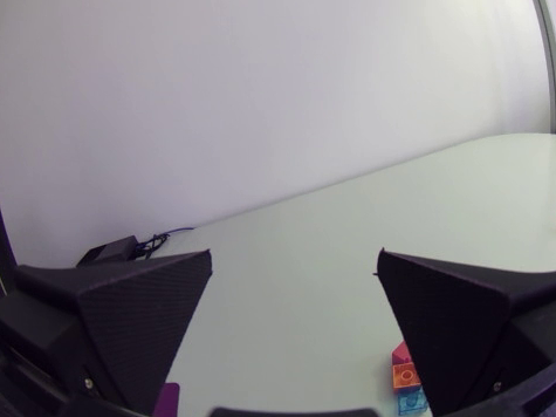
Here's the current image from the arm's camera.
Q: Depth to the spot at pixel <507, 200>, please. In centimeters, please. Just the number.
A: 43.0
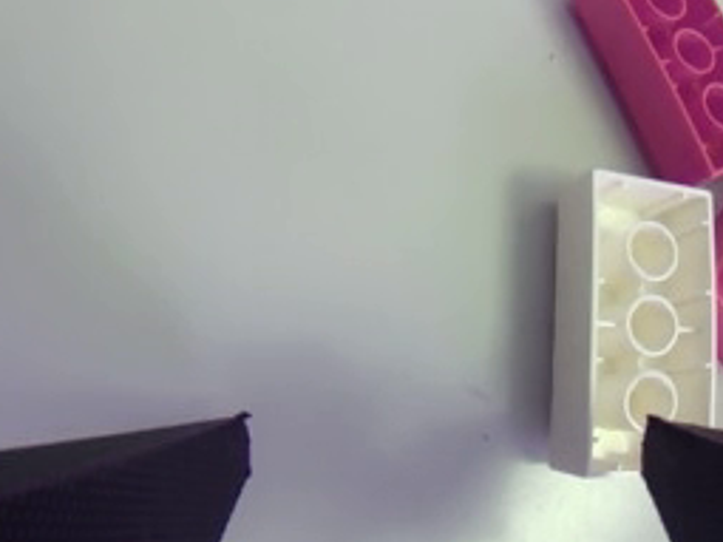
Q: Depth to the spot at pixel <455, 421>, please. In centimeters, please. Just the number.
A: 13.5
